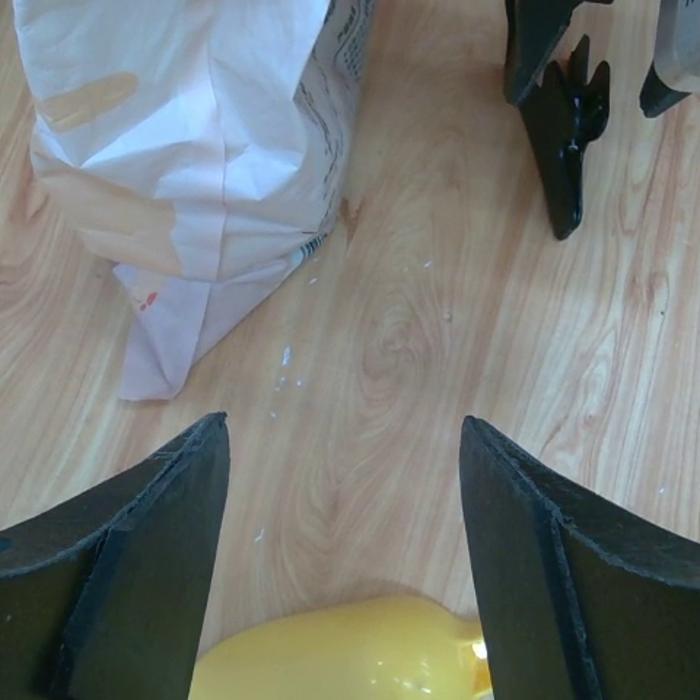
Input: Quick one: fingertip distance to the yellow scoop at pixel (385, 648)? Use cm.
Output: The yellow scoop at pixel (385, 648) is 12.5 cm away.
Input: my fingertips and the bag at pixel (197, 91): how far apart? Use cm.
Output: Something like 9.9 cm.
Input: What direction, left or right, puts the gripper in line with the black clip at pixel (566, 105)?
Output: I'd say right.
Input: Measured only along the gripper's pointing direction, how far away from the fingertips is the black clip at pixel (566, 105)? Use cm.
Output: The black clip at pixel (566, 105): 17.2 cm.
